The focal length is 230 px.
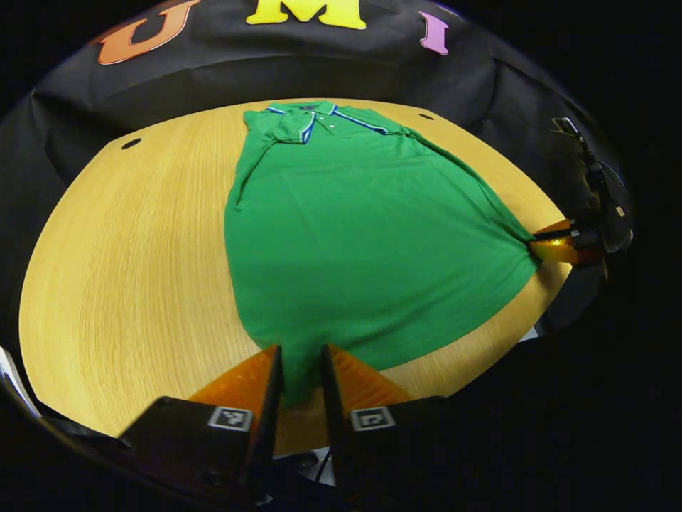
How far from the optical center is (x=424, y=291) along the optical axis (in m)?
0.166

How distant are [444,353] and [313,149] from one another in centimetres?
29.2

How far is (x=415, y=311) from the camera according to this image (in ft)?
0.508

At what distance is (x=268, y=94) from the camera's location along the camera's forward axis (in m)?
0.460

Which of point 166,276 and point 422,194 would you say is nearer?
point 166,276

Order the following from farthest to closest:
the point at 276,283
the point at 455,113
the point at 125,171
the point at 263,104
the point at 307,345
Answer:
1. the point at 455,113
2. the point at 263,104
3. the point at 125,171
4. the point at 276,283
5. the point at 307,345

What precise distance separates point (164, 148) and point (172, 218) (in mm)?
238

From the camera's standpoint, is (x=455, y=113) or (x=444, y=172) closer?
(x=444, y=172)

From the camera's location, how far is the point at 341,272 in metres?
0.163

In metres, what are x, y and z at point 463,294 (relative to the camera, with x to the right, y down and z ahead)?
(0.105, 0.035, 0.171)

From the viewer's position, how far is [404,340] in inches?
5.58

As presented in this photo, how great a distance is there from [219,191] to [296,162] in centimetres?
9.8

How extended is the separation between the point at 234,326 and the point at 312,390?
0.227 feet

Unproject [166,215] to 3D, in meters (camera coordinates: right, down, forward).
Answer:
(-0.171, -0.048, 0.174)

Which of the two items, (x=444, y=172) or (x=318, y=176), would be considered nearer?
(x=318, y=176)

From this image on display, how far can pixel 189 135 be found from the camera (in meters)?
0.293

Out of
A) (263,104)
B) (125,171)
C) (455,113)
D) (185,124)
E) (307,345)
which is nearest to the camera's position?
(307,345)

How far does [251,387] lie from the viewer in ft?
0.266

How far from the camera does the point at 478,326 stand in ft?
0.519

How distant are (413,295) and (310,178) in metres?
0.164

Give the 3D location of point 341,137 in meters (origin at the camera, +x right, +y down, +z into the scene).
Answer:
(0.007, -0.203, 0.304)

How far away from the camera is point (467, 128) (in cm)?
75.7

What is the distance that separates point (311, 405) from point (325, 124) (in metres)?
0.420
